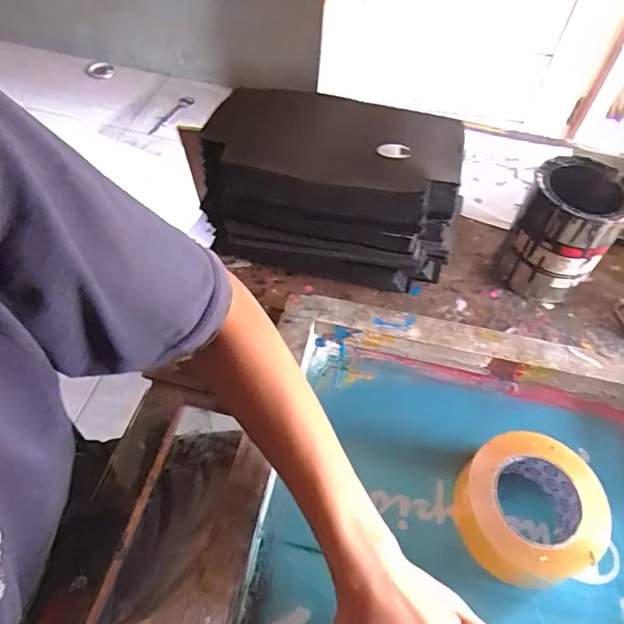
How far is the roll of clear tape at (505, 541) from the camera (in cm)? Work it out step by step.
Opposite edges: (452, 509), (611, 509)
Real size ≈ 14.4 cm
Apparent size = 611 - 452 = 159 px
Focal length ≈ 500 px
Distance = focal length · real size / apparent size = 500 · 14.4 / 159 = 45.3 cm
